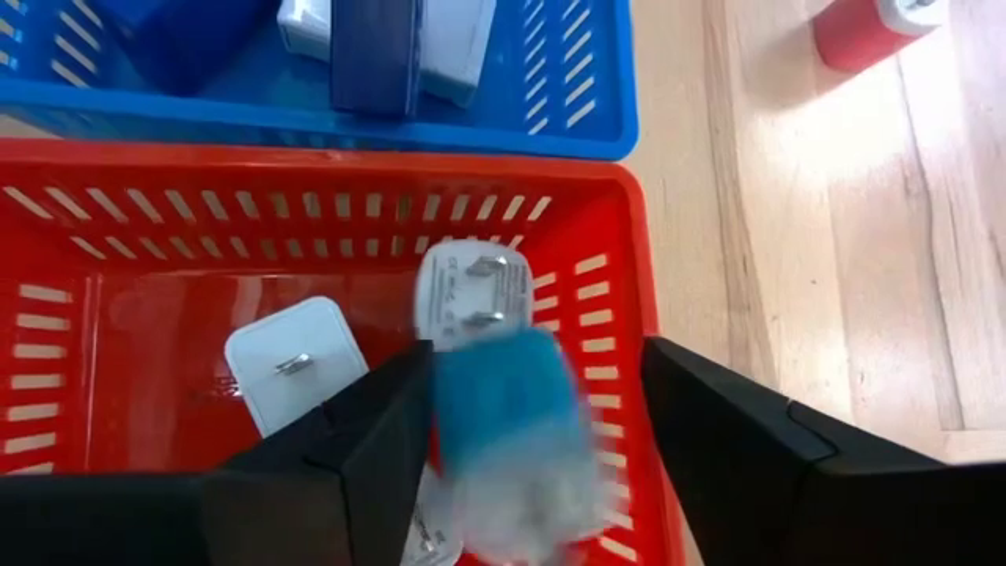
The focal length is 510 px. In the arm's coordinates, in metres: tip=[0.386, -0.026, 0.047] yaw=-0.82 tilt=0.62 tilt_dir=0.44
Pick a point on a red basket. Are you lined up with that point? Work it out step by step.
Red basket: at (168, 241)
Spot straight below the gripper: (543, 366)
Offset right in the image: about -0.092 m
Offset up in the image: about 0.032 m
Image right, in the arm's axes = (cos(yaw), sin(yaw)) = (cos(-0.82), sin(-0.82)) = (0.682, -0.731)
Image up, in the arm's axes = (-sin(yaw), cos(yaw)) = (0.731, 0.682)
Move = offset right * image right + offset up * image up = -0.092 * (0.682, -0.731) + 0.032 * (0.731, 0.682) = (-0.039, 0.089) m
Goal = tip + move = (0.386, -0.026) + (-0.039, 0.089) = (0.347, 0.063) m
Length of the move = sqrt((-0.039)^2 + 0.089^2) = 0.097 m
Lined up (within 0.02 m)? 0.097 >= 0.02, so no
